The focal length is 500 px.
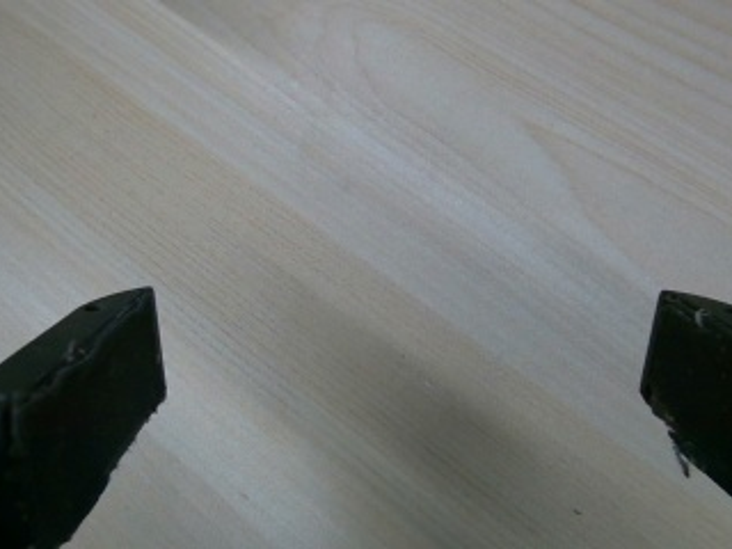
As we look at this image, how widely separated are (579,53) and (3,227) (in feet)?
0.678

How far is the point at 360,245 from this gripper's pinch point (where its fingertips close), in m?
0.050

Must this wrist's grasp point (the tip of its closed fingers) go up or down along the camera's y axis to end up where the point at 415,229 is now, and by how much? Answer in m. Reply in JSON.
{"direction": "up", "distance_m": 0.021}

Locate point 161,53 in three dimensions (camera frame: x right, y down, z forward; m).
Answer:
(-0.075, -0.081, 0.180)

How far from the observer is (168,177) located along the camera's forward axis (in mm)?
168

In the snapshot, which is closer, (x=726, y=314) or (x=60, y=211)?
(x=726, y=314)

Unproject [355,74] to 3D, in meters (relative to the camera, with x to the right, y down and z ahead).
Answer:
(-0.004, -0.070, 0.174)

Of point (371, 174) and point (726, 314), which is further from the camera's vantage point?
point (371, 174)

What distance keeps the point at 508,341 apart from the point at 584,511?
0.050 m

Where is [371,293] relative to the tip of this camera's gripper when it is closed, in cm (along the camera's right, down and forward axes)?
(-0.5, 0.0, 4.3)

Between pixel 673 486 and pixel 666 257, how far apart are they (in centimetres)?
6.6

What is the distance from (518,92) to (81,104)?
0.508 ft

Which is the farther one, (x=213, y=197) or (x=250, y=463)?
(x=213, y=197)

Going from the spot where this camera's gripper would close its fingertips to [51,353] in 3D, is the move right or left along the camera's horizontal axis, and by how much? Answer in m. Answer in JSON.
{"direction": "left", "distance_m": 0.050}

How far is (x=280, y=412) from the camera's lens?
148 mm

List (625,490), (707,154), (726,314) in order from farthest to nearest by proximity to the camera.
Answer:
(707,154), (625,490), (726,314)

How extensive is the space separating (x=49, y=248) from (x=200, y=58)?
0.085 m

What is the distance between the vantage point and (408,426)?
0.476 ft

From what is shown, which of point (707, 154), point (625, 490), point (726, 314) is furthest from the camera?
point (707, 154)

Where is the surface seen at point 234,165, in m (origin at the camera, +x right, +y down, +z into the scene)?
(-0.045, -0.037, 0.168)

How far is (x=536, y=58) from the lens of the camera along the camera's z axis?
0.172 metres

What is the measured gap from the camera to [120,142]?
6.78 inches

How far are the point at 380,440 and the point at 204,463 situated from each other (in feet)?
0.172

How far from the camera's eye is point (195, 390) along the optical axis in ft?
0.494

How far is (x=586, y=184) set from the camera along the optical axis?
0.160m

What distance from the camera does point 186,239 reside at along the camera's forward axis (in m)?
0.163

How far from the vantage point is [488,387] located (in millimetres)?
147
